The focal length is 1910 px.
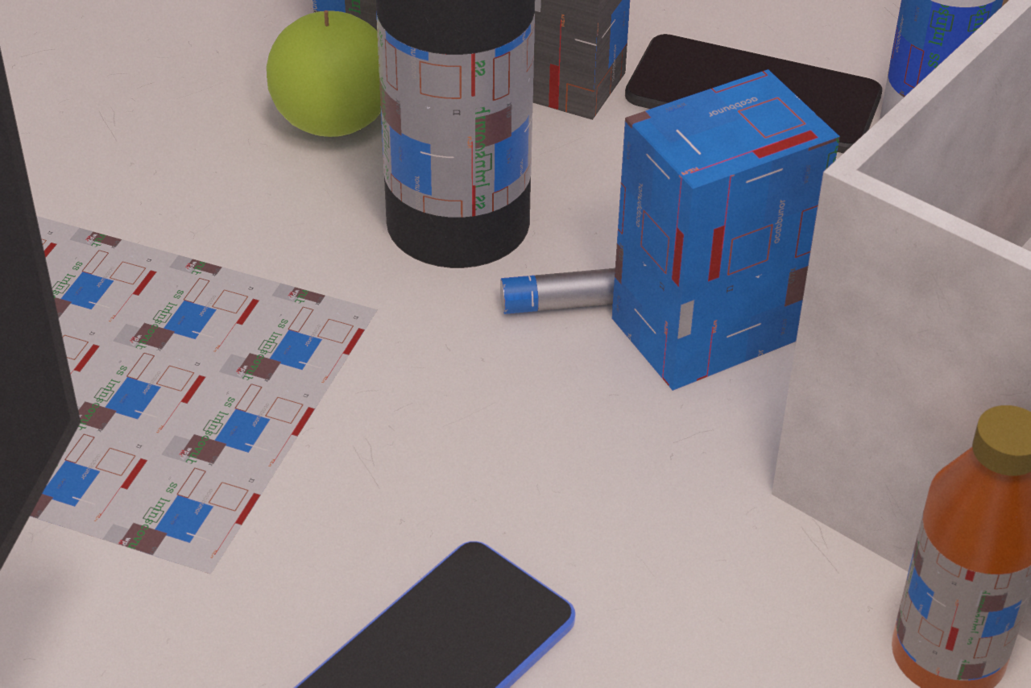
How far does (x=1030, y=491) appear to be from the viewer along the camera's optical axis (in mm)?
836

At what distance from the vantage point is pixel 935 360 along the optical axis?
878 millimetres

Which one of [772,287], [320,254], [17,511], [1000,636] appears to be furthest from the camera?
[320,254]

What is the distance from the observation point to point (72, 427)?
861mm

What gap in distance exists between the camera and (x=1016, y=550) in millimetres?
842

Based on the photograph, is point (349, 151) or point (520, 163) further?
point (349, 151)

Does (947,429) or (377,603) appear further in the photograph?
(377,603)

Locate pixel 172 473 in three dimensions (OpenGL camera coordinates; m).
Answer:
(-0.183, -0.069, -1.016)

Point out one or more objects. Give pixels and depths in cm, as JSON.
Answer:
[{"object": "box", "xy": [718, 225], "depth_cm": 99.1}]

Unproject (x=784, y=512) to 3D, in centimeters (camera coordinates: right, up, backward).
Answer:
(14.2, -8.9, -100.2)

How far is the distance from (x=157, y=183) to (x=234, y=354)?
0.540 feet

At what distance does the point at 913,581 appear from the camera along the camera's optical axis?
89.4 cm

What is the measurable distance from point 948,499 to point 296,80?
51.6 centimetres

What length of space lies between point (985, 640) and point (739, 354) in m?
0.25

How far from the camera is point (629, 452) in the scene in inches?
40.61

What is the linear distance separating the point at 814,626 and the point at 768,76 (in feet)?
0.97

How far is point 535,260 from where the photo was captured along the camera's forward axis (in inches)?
44.94

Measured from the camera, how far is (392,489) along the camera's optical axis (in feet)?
3.31
